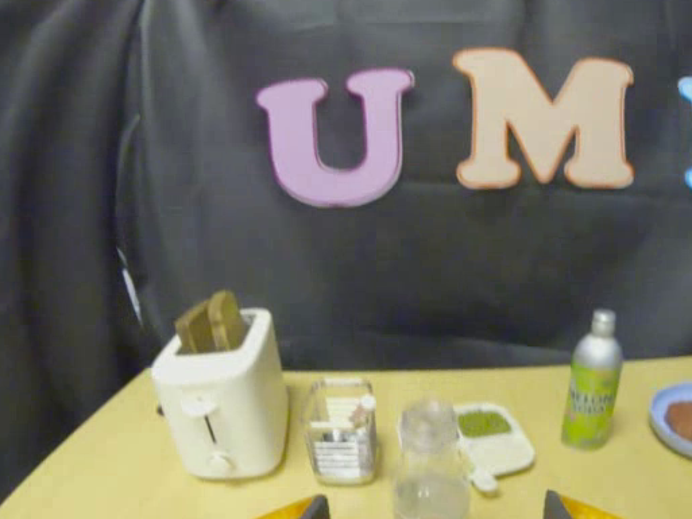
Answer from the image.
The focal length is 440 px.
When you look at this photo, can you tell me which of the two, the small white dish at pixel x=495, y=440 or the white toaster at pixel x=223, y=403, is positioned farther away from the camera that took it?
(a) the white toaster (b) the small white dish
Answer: b
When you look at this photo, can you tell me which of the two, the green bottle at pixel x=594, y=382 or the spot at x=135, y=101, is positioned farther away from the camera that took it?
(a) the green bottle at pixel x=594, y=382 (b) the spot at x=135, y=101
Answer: b
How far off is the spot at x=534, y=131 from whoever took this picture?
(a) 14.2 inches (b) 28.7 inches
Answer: b
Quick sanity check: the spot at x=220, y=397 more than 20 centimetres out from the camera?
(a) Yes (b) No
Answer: a
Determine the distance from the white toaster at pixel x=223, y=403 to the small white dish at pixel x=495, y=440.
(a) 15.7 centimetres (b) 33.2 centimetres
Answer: b
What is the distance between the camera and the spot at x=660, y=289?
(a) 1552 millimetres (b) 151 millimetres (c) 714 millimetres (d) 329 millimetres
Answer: c
